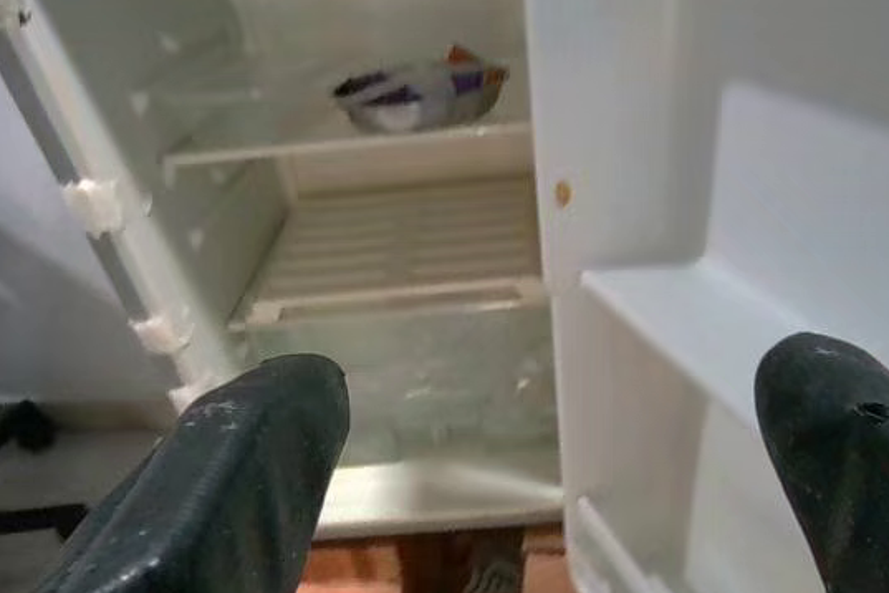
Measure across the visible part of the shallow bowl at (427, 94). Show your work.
Real span ≈ 15.7 cm
Opposite edges: (350, 118), (507, 70)
Span in pixels = √((507 − 350)² + (118 − 70)²) = 164 px
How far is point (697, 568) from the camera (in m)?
0.530
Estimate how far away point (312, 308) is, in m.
0.702
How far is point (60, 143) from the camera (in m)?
0.503
